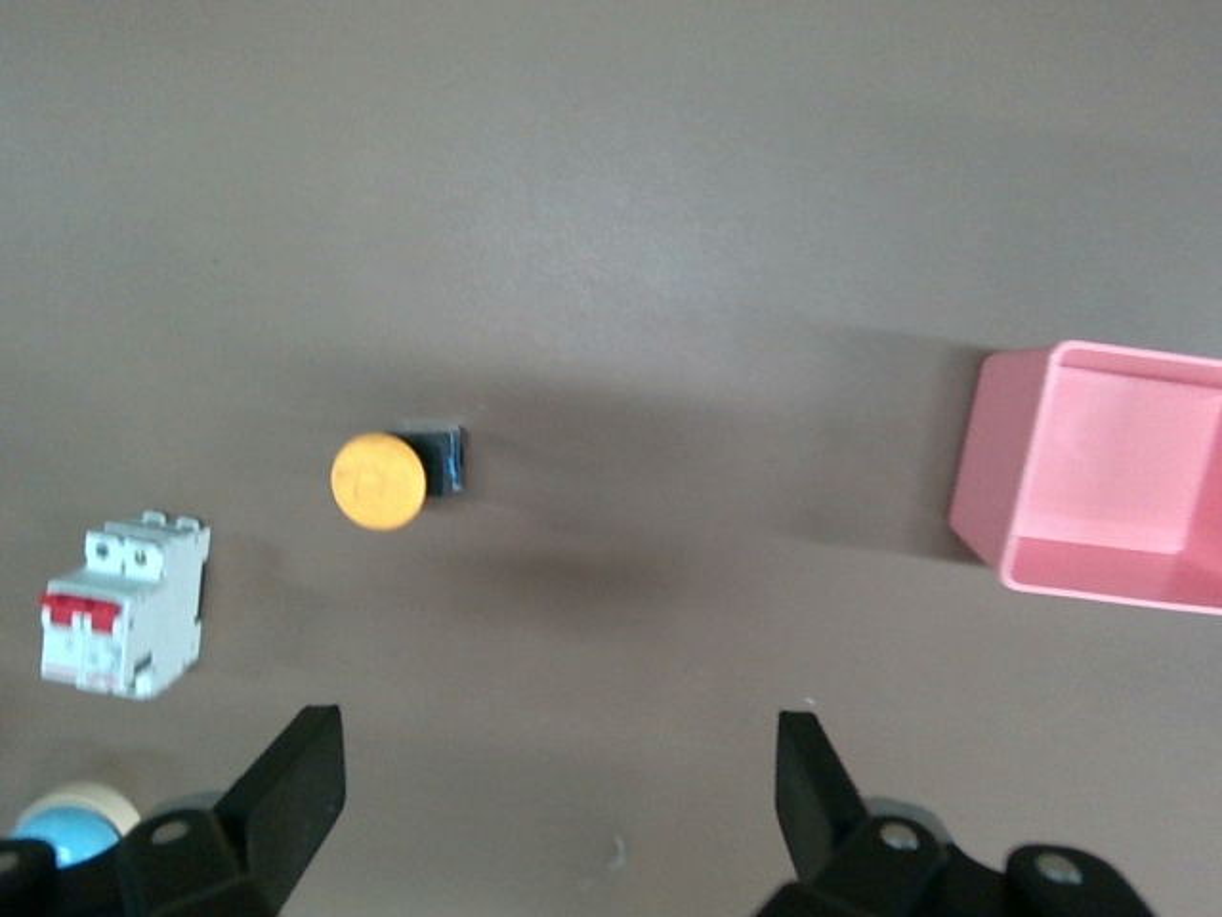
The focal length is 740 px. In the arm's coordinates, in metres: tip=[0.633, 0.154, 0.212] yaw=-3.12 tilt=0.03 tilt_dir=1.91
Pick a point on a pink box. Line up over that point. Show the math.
Pink box: at (1089, 488)
Going straight down, the gripper lands at: (586, 514)
Offset right in the image ≈ 0.265 m
Offset up in the image ≈ 0.008 m
Image right, in the arm's axes = (cos(yaw), sin(yaw)) = (cos(-3.12), sin(-3.12)) = (-1.000, -0.022)
Image up, in the arm's axes = (-sin(yaw), cos(yaw)) = (0.022, -1.000)
Move = offset right × image right + offset up × image up = 0.265 × (-1.000, -0.022) + 0.008 × (0.022, -1.000) = (-0.265, -0.014) m
Target = tip + move = (0.633, 0.154) + (-0.265, -0.014) = (0.368, 0.140) m
Length of the move = √((-0.265)² + (-0.014)²) = 0.265 m
Already lined up (within 0.02 m)? 0.265 ≥ 0.02, so no
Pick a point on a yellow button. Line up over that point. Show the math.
Yellow button: at (379, 486)
Going straight down, the gripper lands at: (586, 514)
Offset right in the image ≈ -0.081 m
Offset up in the image ≈ 0.031 m
Image right, in the arm's axes = (cos(yaw), sin(yaw)) = (cos(-3.12), sin(-3.12)) = (-1.000, -0.022)
Image up, in the arm's axes = (-sin(yaw), cos(yaw)) = (0.022, -1.000)
Move = offset right × image right + offset up × image up = -0.081 × (-1.000, -0.022) + 0.031 × (0.022, -1.000) = (0.082, -0.029) m
Target = tip + move = (0.633, 0.154) + (0.082, -0.029) = (0.715, 0.125) m
Length of the move = √(0.082² + (-0.029)²) = 0.087 m
Already lined up (within 0.02 m)? 0.087 ≥ 0.02, so no
